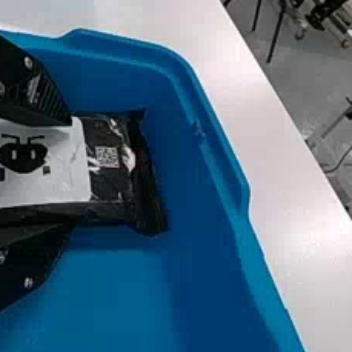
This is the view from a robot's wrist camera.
The distance between the lens and the crinkly black pouch @ (25, 166) is 17.0 centimetres.
The range from the camera to pixel (261, 168) is 31.1 centimetres.
Of the pair pixel (351, 243) and pixel (116, 5), the one farther out is pixel (116, 5).
